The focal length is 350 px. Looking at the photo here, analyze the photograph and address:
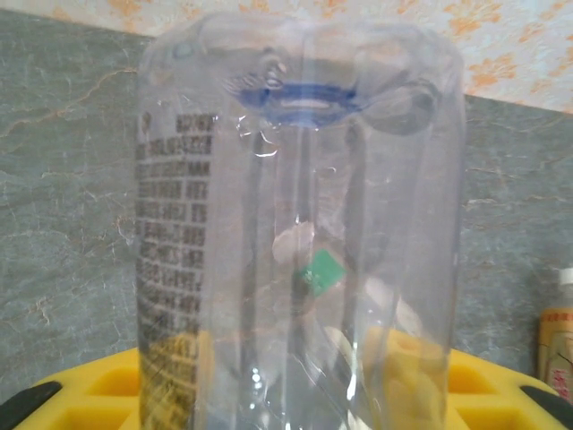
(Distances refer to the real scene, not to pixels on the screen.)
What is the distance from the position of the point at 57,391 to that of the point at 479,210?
422 mm

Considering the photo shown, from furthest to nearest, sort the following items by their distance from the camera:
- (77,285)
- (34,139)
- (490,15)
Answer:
(490,15), (34,139), (77,285)

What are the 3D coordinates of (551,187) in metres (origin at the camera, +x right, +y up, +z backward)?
(0.327, 0.034, -0.423)

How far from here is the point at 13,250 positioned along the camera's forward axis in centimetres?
29.3

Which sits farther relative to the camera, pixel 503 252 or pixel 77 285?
pixel 503 252

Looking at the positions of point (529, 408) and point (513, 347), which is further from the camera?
point (513, 347)

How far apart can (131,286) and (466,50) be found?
429 millimetres

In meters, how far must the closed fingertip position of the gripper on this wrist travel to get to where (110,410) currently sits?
0.05

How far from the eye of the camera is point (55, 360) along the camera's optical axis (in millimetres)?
273

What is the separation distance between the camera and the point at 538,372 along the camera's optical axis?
33.3 centimetres

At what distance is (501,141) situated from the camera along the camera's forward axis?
43.3cm

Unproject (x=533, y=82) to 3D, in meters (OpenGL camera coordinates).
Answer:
(0.310, 0.164, -0.431)

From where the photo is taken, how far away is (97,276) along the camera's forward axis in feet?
0.98

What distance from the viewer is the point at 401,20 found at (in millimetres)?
364

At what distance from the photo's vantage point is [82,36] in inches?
14.78

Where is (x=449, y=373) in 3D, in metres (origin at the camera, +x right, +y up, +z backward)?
(0.034, -0.032, -0.071)

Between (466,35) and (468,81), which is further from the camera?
(468,81)

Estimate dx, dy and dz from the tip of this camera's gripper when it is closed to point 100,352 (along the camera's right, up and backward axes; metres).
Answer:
(-0.147, -0.075, -0.186)

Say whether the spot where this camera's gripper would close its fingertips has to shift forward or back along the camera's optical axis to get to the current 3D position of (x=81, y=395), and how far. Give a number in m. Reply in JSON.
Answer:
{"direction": "back", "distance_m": 0.034}

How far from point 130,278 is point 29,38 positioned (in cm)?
27.8

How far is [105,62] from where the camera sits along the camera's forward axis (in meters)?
0.37

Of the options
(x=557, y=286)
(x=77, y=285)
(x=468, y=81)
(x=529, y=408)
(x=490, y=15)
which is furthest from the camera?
(x=468, y=81)

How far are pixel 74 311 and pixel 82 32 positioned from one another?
0.29 metres

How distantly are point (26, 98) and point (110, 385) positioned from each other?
37.5 centimetres

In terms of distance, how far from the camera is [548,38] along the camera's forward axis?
1.227ft

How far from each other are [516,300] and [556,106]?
283 millimetres

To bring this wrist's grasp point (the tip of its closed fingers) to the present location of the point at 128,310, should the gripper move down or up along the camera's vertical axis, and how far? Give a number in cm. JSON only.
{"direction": "down", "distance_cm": 4.5}
